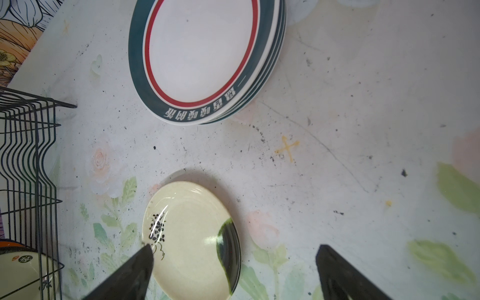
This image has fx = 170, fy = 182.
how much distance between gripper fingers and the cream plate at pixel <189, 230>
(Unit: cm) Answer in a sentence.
The cream plate at pixel <189, 230> lies roughly 14.5 centimetres from the fingertips.

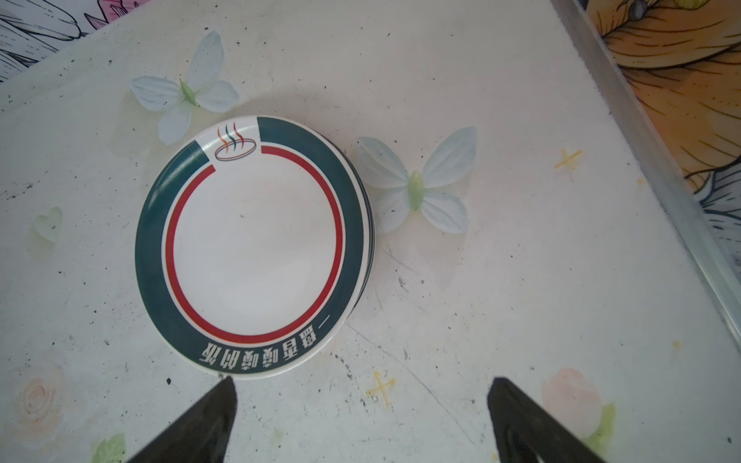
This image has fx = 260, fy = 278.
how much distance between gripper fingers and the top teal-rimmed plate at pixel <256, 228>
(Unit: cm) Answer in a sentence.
The top teal-rimmed plate at pixel <256, 228> lies roughly 15.2 centimetres from the fingertips.

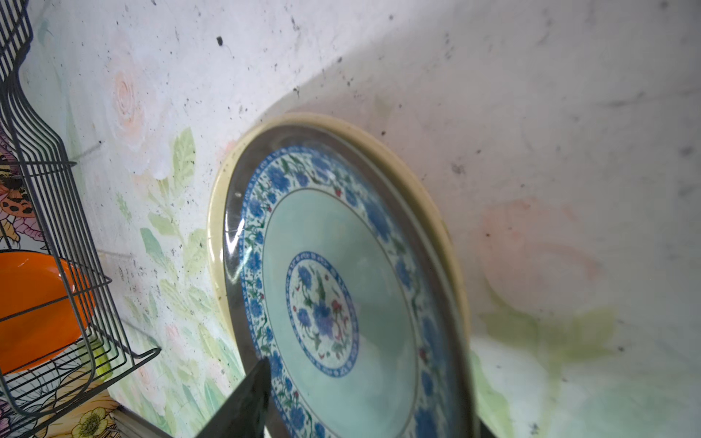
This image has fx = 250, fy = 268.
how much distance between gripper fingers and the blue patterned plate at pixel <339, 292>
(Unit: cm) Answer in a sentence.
The blue patterned plate at pixel <339, 292> lies roughly 3.5 centimetres from the fingertips.

